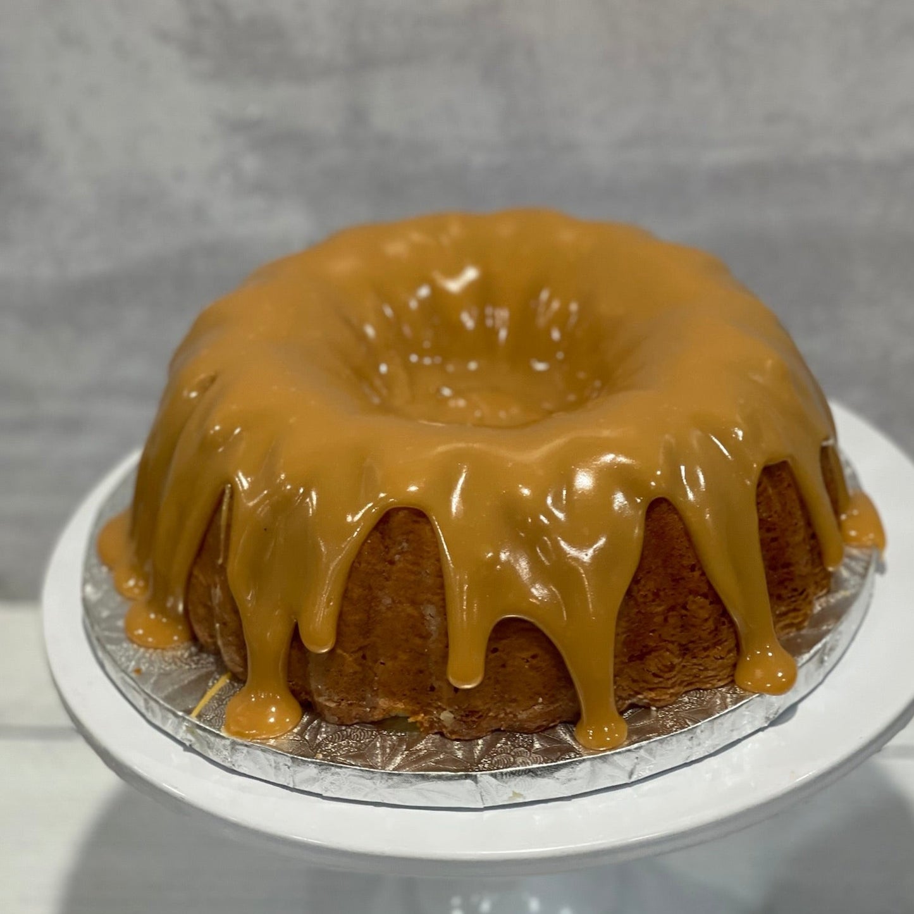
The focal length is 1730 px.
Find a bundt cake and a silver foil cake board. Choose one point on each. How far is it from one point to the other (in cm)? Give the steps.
Bundt cake: at (488, 484), depth ≈ 56.0 cm
Silver foil cake board: at (439, 755), depth ≈ 56.9 cm
Offset in the image plane ≈ 9.1 cm
Depth offset = 56.9 - 56.0 = 0.9 cm
Distance = √(offset in the image plane² + depth offset²) = √(9.1² + 0.9²) = 9.1 cm
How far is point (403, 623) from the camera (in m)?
0.58
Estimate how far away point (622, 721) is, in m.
0.57
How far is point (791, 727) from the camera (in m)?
0.58
